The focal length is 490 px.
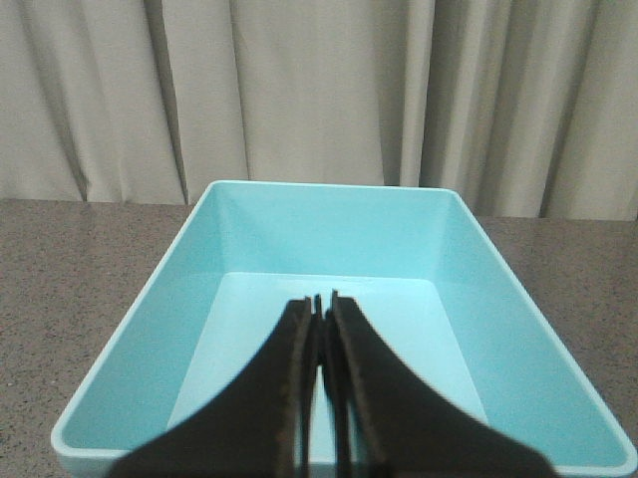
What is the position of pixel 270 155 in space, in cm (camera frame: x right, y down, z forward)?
(-6.8, -8.5, 67.6)

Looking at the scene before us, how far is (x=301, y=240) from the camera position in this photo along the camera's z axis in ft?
1.641

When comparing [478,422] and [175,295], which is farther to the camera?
[175,295]

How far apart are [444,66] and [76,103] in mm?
478

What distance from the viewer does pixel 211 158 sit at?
657 mm

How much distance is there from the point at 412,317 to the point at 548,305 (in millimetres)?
144

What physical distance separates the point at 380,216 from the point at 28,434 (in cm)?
33.5

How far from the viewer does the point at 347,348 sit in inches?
3.66

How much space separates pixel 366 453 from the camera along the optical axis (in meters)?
0.064

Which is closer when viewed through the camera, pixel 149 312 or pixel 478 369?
pixel 149 312

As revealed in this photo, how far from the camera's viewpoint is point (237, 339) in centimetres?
41.7

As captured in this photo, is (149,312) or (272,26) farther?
(272,26)

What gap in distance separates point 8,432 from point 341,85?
0.488 metres

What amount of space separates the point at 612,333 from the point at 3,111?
2.412ft

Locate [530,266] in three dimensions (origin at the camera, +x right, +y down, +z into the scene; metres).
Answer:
(0.240, 0.056, 0.559)

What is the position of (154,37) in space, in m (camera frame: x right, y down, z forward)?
(-0.204, -0.221, 0.606)

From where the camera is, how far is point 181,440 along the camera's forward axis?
6.2 cm

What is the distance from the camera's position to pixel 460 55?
2.053 feet

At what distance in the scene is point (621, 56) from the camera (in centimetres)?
61.3

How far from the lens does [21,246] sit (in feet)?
1.842

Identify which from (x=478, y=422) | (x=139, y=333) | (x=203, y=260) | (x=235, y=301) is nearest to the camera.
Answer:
(x=478, y=422)

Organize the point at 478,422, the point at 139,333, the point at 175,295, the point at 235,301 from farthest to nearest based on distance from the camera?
1. the point at 235,301
2. the point at 175,295
3. the point at 139,333
4. the point at 478,422

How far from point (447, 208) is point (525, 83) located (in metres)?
0.273
